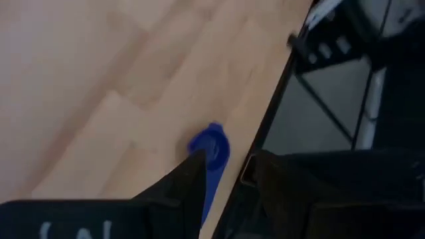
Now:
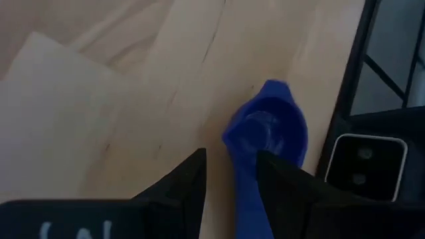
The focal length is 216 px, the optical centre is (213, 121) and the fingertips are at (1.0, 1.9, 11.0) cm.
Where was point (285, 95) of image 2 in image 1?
[220, 129]
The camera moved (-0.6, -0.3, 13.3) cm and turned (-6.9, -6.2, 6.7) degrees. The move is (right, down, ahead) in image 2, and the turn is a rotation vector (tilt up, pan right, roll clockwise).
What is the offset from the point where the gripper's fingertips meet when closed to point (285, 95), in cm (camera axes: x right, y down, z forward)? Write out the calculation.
Match in image 1: (220, 129)
Lens distortion: small
With the camera's turn undone = (220, 129) rotated by (6.9, 6.2, -6.7) degrees = (243, 101)
Shift in x = 243 - 285 = -42 px
Pixels from centre = 243 - 213 = 30 px
Depth = (focal length · move right - pixels from centre · move ahead) / shift = (216 · (-0.6) - 30 · 13.3) / (-42) = (-129.6 - 399) / (-42) = -528.6 / (-42) = 12.6 cm
Right of the camera = (x - centre x) · depth / focal length = (285 - 213) · 12.6 / 216 = 4.2 cm
Down from the camera = (y - centre y) · depth / focal length = (95 - 121) · 12.6 / 216 = -1.5 cm
Offset = (right, down, depth) - fingertips = (4.2, -1.5, 12.6) - (1.0, 1.9, 11.0) = (3.2, -3.4, 1.6) cm
Would the fingertips close on that exact spot? no
